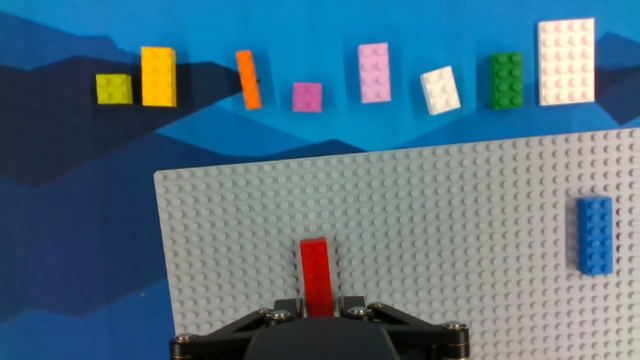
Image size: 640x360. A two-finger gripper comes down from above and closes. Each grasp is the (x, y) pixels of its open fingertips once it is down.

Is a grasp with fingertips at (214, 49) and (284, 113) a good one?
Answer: No

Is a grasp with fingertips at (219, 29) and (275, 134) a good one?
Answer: Yes

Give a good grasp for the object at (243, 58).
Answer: [[224, 85], [276, 77]]

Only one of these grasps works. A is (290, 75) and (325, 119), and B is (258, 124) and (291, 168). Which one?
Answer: A

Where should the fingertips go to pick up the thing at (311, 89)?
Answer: [[276, 96], [340, 97]]

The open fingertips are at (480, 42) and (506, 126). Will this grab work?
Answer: Yes

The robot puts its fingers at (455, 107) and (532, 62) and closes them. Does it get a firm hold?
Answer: No

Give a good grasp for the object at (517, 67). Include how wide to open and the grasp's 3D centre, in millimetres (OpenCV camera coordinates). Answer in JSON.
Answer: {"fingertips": [[470, 84], [535, 79]], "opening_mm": 38, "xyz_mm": [106, -62, 268]}

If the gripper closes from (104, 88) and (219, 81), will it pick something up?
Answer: No

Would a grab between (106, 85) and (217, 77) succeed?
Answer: No

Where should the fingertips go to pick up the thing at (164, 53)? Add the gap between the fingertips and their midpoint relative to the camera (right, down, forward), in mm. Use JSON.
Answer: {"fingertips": [[160, 19], [164, 134]], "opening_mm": 65, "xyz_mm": [-94, -63, 263]}

